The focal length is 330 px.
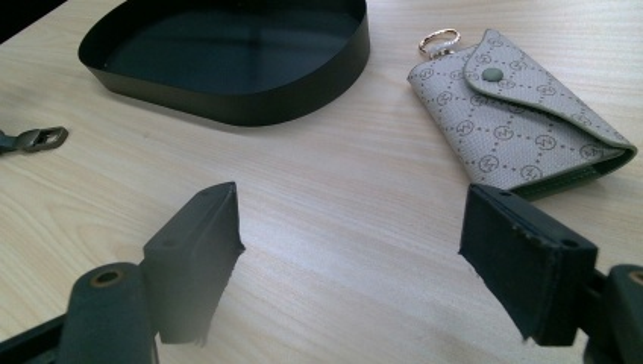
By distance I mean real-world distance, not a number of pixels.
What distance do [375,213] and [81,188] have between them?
213 millimetres

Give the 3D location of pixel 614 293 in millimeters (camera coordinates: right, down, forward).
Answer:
(52, 20, 58)

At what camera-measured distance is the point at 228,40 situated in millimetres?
313

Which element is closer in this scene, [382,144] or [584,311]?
[584,311]

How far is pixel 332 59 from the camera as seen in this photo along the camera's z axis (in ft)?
0.70

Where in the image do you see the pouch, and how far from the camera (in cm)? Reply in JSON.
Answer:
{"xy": [523, 125], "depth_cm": 15.9}

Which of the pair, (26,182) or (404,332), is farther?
(26,182)

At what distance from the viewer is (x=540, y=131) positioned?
15.6cm

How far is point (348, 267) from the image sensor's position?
0.527 feet

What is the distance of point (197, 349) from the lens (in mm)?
153

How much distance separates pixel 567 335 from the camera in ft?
0.23

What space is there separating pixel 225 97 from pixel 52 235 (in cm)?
14.6

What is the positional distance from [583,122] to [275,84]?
195 mm

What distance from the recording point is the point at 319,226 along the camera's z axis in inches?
6.96

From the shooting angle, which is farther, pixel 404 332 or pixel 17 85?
pixel 17 85

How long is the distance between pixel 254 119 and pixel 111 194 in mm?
112

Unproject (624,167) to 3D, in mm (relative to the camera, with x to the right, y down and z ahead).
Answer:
(147, -7, 159)

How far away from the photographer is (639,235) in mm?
140
